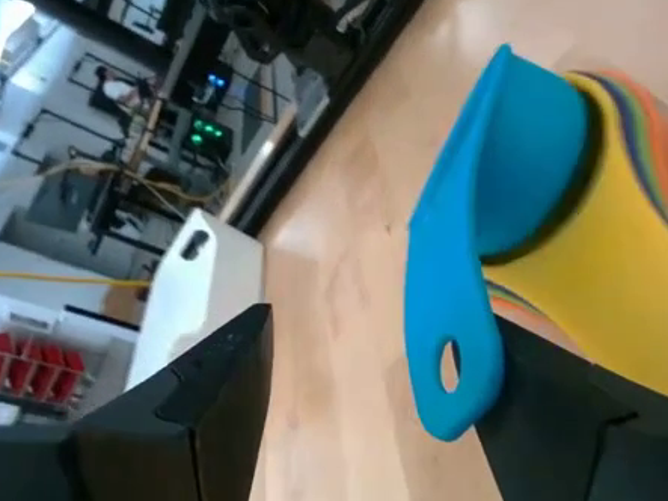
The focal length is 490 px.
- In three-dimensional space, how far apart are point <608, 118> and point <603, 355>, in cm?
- 6.8cm.
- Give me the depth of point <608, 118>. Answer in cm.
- 14.3cm.
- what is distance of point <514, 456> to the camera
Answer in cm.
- 8.0cm.
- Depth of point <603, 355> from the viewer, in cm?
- 12.2cm.
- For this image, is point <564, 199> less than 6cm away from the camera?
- No.
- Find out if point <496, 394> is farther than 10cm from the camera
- No.
